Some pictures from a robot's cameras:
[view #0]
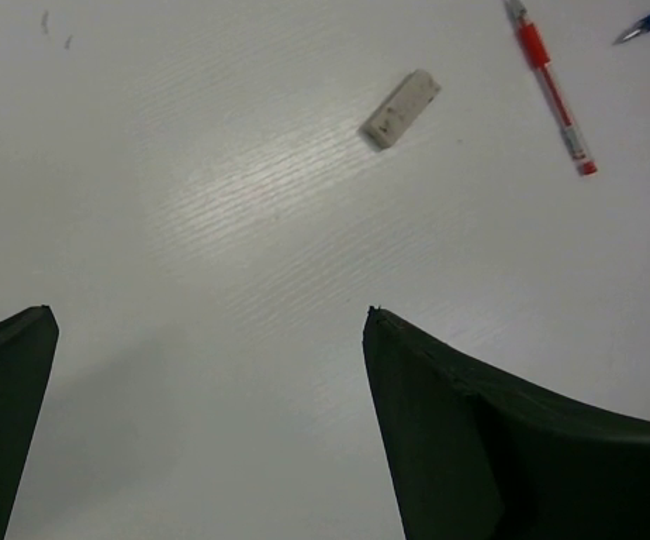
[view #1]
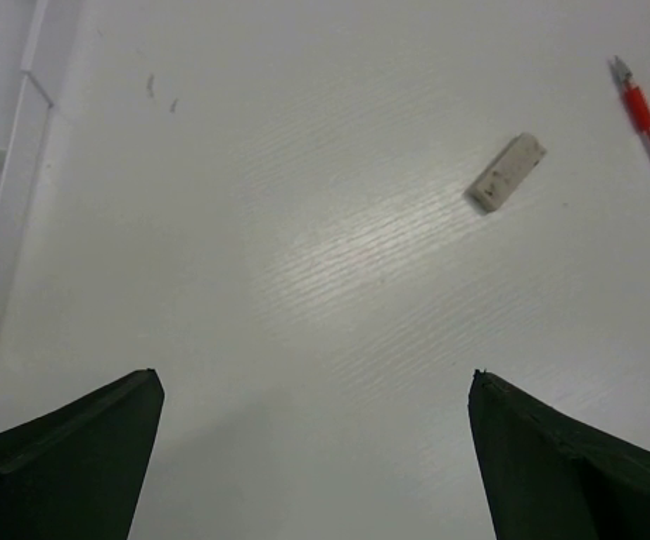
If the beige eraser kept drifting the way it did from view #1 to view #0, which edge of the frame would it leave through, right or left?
Left
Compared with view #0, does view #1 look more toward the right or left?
Left
